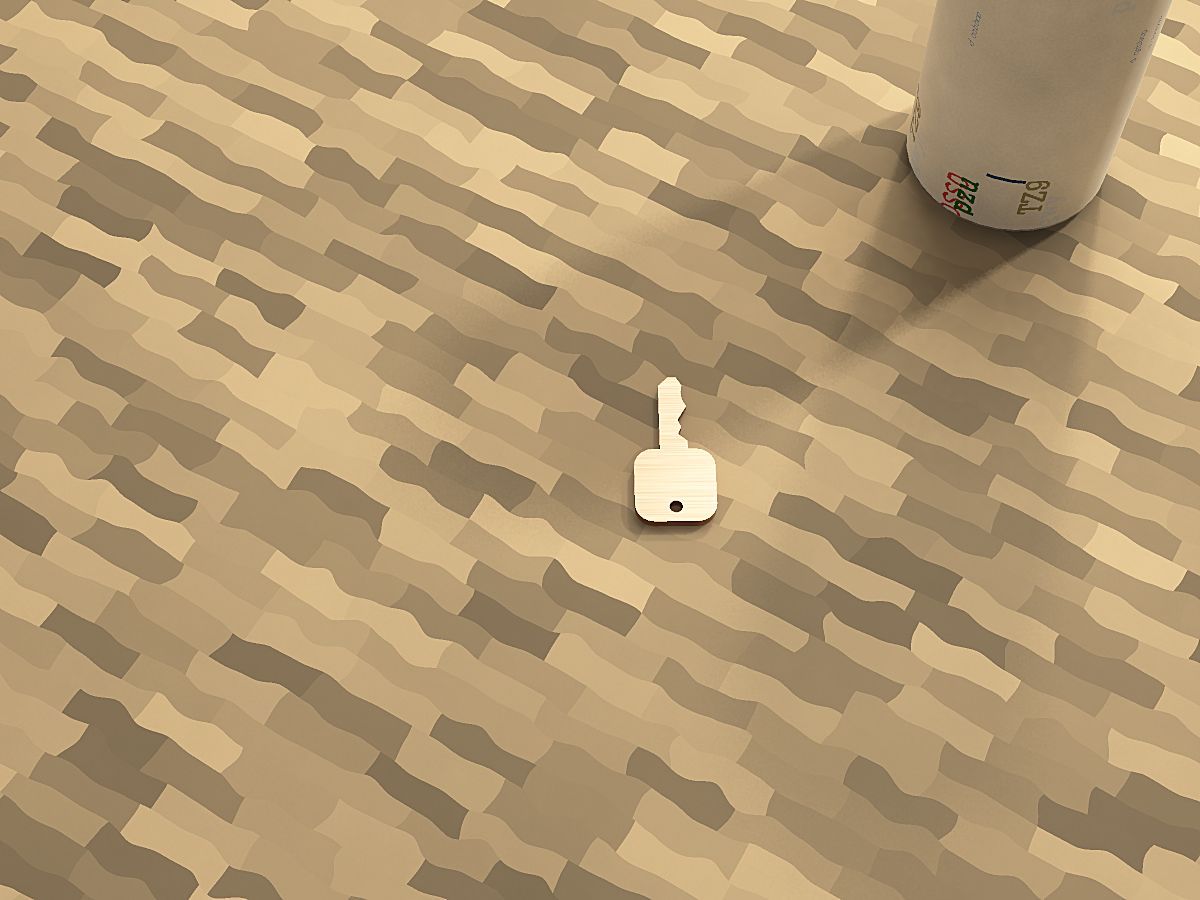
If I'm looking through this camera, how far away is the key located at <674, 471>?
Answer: 568 mm
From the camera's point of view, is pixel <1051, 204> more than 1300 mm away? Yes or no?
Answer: No
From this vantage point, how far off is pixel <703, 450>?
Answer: 571 mm
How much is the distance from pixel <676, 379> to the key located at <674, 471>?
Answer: 33 mm
